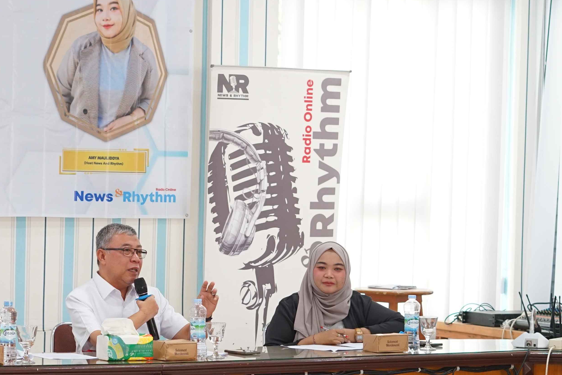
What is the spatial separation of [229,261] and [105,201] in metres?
0.75

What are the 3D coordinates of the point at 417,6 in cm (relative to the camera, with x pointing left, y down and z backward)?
(-80, -107, -722)

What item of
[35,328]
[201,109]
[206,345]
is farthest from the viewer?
[201,109]

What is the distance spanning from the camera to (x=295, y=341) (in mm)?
5097

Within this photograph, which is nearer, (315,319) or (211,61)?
(315,319)

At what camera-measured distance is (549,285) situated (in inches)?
288

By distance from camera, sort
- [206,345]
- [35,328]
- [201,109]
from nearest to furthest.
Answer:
[206,345] → [35,328] → [201,109]

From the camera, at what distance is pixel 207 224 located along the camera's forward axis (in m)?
6.36

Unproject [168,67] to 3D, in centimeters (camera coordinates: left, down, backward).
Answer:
(60, -64, -632)

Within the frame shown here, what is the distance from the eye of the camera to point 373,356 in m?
4.56

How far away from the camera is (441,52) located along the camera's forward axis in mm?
7288

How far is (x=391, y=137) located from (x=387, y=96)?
0.78 ft

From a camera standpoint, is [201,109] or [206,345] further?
[201,109]

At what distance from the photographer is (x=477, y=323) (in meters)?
6.75

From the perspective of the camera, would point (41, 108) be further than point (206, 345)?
Yes

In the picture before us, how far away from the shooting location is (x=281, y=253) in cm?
638

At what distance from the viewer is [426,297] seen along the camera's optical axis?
721 centimetres

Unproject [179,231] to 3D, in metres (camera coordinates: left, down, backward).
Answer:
(0.55, 0.24, -6.39)

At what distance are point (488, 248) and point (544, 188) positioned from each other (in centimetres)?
49

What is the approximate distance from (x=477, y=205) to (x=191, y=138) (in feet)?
6.51

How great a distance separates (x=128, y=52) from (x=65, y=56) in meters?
0.35

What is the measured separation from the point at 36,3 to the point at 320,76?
5.21 feet

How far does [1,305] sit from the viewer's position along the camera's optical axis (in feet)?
17.0
